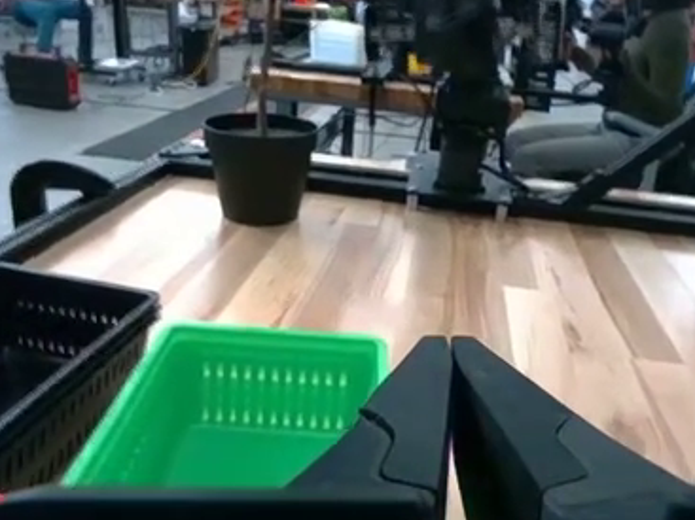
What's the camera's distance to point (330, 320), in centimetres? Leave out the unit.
49.8

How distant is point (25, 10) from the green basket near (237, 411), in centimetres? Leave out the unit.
534.1

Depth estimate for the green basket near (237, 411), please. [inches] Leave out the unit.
14.2

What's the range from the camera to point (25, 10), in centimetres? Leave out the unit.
475.9

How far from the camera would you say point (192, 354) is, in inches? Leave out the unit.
13.6

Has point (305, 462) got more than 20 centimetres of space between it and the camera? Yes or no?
yes

